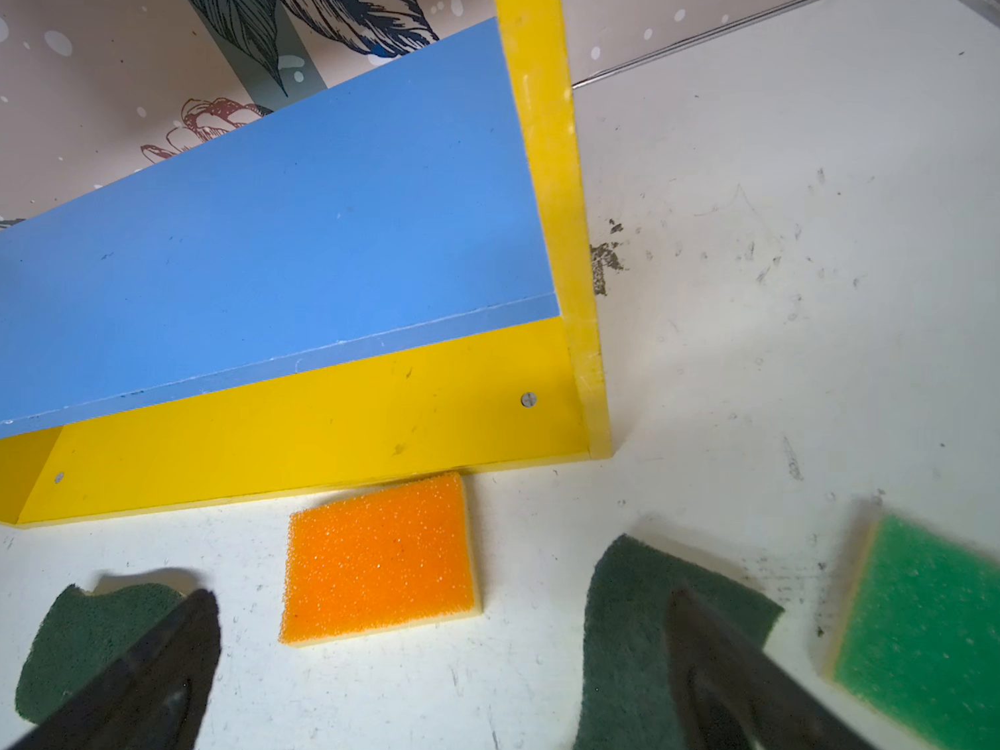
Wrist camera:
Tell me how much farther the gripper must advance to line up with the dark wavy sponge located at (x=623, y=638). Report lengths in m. Something like 0.061 m.
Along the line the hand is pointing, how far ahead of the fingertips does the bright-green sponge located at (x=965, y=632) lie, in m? 0.042 m or so.
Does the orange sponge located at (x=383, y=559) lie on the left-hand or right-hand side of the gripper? Left!
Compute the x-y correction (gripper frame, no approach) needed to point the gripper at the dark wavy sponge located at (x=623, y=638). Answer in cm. To line the gripper up with the dark wavy sponge located at (x=623, y=638) in its own frame, it should move 7.8 cm right and 10.1 cm down.
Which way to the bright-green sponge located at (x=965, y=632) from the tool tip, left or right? It's right for the bright-green sponge located at (x=965, y=632).
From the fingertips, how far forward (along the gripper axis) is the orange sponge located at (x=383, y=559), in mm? Estimated 115 mm.
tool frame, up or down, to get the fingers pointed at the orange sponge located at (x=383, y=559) In the gripper's own frame, pointing straight at the orange sponge located at (x=383, y=559) requires the gripper to move down.
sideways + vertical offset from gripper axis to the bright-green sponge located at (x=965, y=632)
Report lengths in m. Move the gripper 0.190 m right and 0.068 m down.
